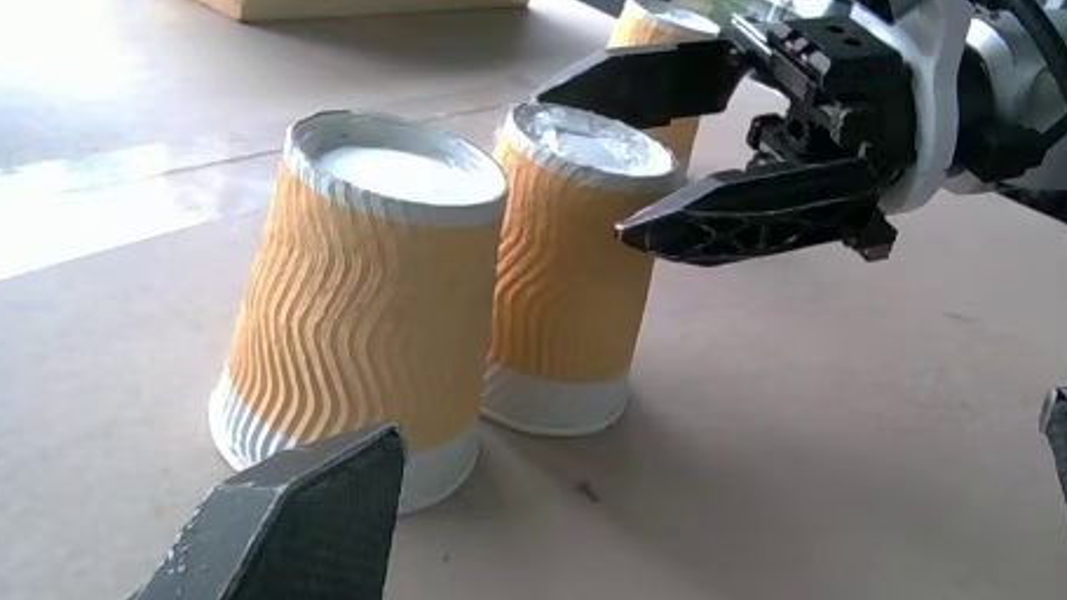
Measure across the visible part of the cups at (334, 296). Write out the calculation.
Physical size ~ 6.0 cm
Endpoints: (249, 274), (489, 338)
Apparent size = sqrt((489 - 249)**2 + (338 - 274)**2) = 248 px
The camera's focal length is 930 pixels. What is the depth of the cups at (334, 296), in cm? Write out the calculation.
Distance = focal length * physical size / apparent size = 930 * 6.0 / 248 = 22.5 cm
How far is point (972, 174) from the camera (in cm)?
31.7
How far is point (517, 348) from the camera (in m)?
0.282
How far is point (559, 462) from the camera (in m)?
0.286
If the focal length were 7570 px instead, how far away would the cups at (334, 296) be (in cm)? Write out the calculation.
Distance = focal length * physical size / apparent size = 7570 * 6.0 / 248 = 183.1 cm
